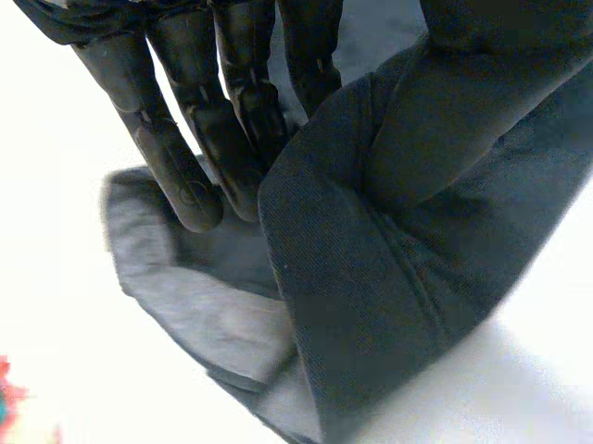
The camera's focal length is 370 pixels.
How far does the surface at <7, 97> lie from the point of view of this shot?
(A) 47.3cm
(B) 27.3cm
A

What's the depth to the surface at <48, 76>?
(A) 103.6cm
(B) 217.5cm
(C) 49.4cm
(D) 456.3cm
C

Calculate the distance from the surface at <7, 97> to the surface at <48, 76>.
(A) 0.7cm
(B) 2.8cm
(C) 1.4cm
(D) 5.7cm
D

